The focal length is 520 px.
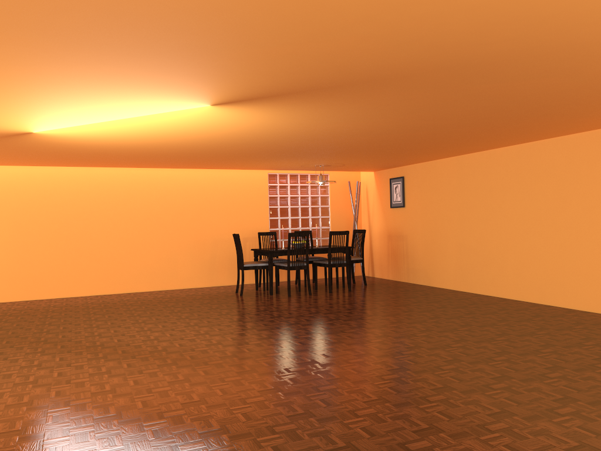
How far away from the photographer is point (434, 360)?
134 inches

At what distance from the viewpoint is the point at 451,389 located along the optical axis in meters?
2.82

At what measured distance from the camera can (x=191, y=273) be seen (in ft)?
25.2

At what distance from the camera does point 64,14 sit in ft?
6.30

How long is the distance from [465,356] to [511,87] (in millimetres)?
1754

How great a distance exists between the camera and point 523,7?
197cm

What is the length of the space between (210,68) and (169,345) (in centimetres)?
230

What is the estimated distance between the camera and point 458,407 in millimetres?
2538

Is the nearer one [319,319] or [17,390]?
[17,390]

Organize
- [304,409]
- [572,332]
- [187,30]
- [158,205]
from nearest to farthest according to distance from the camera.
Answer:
[187,30] → [304,409] → [572,332] → [158,205]

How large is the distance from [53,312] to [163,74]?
4.05m

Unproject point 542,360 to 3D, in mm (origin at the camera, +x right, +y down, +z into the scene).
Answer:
(1549, 864, 3337)

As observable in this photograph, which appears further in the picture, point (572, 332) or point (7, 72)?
point (572, 332)

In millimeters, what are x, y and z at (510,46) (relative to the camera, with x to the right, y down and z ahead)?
(978, -831, 2419)

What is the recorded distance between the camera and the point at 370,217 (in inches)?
337

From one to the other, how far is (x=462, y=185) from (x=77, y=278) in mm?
5225

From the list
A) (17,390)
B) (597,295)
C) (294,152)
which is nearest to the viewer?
(17,390)

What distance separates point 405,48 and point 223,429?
1927mm

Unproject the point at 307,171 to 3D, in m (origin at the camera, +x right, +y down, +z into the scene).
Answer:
(0.12, -0.88, 8.43)

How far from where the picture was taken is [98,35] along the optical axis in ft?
7.02

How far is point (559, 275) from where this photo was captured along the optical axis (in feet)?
17.3

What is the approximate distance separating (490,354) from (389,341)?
76cm

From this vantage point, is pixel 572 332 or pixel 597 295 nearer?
pixel 572 332
